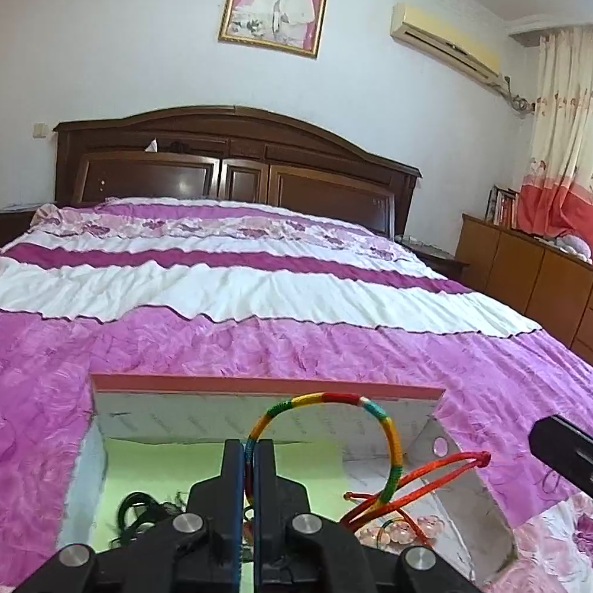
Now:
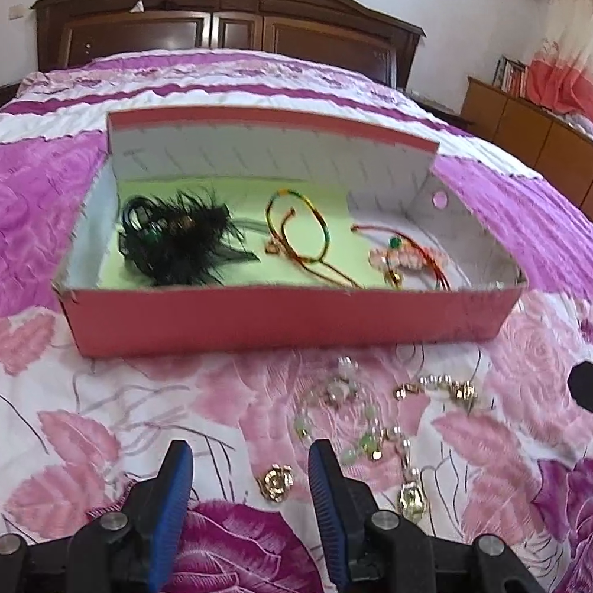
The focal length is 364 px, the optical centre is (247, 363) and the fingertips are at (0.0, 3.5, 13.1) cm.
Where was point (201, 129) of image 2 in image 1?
[189, 399]
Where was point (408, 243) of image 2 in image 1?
[401, 517]
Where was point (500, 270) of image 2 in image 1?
[493, 534]
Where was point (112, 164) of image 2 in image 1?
[98, 423]
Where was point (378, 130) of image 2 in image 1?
[380, 389]
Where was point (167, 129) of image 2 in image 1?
[153, 396]
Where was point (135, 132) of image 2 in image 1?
[120, 396]
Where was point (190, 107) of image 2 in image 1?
[178, 376]
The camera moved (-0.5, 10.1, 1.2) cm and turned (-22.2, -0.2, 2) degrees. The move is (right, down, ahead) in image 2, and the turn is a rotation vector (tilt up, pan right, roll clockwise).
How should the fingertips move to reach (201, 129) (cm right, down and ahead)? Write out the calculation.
In image 1: (189, 399)
Lens distortion: too large to triangulate
Depth ≈ 22.3 cm
Right of the camera ≈ -3.3 cm
Down from the camera ≈ -16.9 cm
From the fingertips = (right, down, depth) - fingertips = (-3.3, -16.9, 22.3) - (0.0, 3.5, 13.1) = (-3.3, -20.4, 9.2) cm
Between the fingers? no
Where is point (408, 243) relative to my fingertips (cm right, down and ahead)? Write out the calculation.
In image 1: (401, 517)
Lens distortion: too large to triangulate
Depth ≈ 24.1 cm
Right of the camera ≈ 12.0 cm
Down from the camera ≈ -8.9 cm
From the fingertips = (right, down, depth) - fingertips = (12.0, -8.9, 24.1) - (0.0, 3.5, 13.1) = (12.0, -12.4, 11.0) cm
Between the fingers? no
